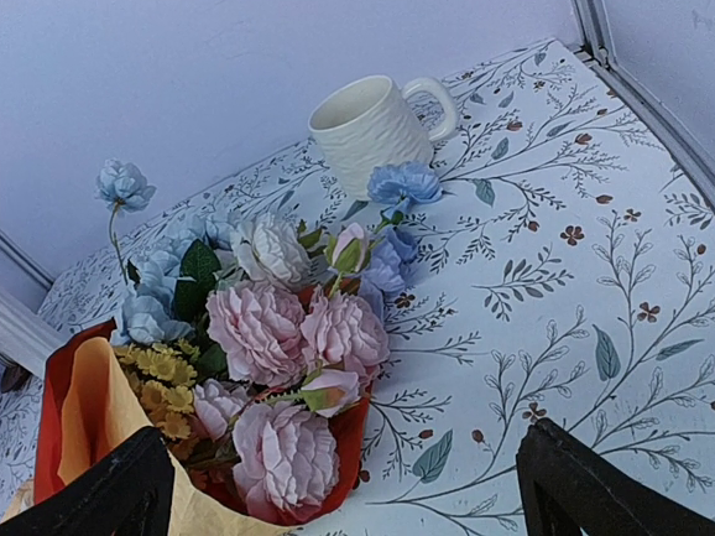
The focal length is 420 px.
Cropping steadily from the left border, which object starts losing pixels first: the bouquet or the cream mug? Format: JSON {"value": "the bouquet"}
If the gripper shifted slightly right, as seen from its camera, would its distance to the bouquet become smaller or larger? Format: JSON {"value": "larger"}
